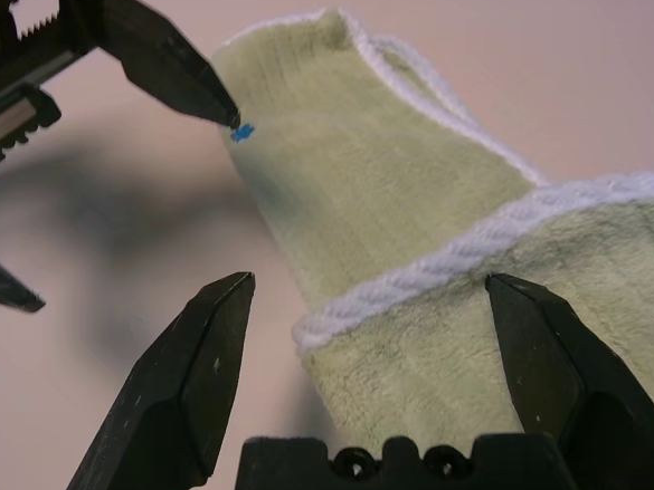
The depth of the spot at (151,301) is 0.184 meters.
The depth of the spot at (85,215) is 0.220 meters.
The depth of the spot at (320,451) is 0.061 meters.
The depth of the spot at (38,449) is 0.149 meters.
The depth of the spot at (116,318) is 0.180 meters.
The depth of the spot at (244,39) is 0.277 meters.
